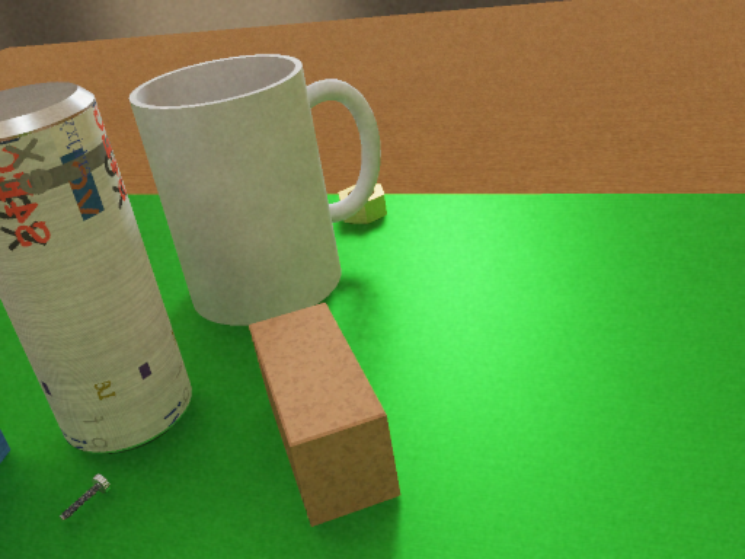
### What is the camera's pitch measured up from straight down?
60°

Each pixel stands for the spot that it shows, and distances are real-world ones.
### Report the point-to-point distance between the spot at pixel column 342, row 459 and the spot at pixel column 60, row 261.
11 centimetres

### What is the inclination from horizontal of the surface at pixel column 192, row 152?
90°

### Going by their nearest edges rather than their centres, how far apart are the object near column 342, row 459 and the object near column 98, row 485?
6 centimetres

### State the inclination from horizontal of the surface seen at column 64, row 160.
90°

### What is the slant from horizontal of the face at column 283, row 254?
90°

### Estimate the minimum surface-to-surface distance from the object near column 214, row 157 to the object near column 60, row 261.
4 centimetres

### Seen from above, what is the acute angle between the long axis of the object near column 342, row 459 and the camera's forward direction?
13°

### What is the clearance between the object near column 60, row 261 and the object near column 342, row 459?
3 centimetres

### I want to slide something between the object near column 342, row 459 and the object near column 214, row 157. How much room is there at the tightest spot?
6 centimetres

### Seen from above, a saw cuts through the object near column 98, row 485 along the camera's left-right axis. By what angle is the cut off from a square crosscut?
36°

